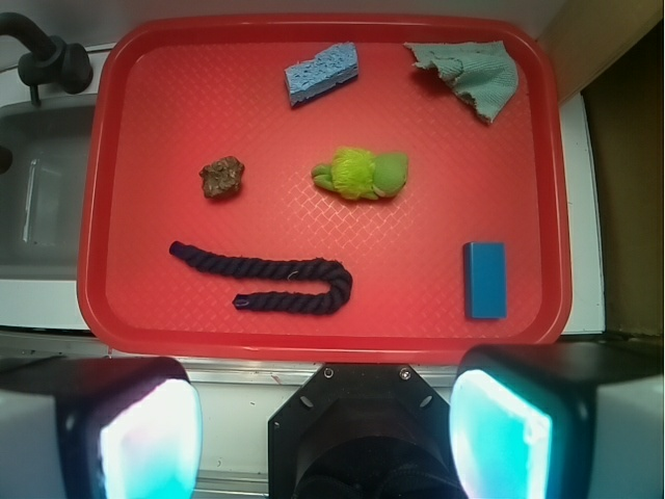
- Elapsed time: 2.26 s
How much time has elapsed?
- 2.26 seconds have elapsed.
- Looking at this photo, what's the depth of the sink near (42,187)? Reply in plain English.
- Maybe 31.2 centimeters.
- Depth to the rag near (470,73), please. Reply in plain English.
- Looks like 27.9 centimeters.
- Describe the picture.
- A red tray beside a sink holds a blue sponge, a greenish cloth, a brown lump, a green plush toy, a dark rope and a blue block, with part of a gripper at the bottom edge.
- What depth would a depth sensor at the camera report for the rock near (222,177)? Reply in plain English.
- 28.8 centimeters, roughly.
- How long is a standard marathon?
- A standard marathon is about 42.2 kilometres long.
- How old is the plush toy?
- I can't tell the toy's age from a photo.
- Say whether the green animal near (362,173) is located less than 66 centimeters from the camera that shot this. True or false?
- True
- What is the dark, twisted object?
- It's a short length of rope.
